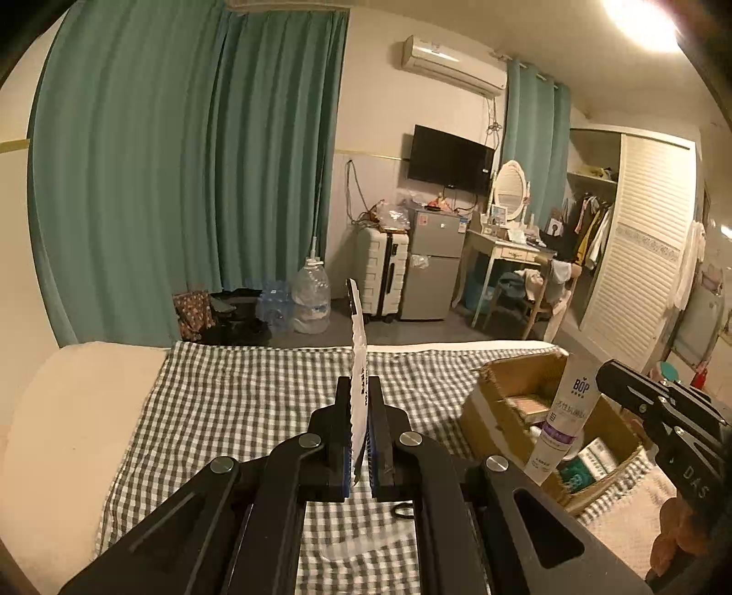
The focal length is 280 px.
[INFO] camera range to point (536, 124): 5.6ft
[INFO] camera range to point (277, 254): 6.9ft
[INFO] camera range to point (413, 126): 5.7ft
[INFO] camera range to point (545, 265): 4.7ft
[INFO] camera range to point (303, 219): 6.6ft
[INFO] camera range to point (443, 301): 6.7ft
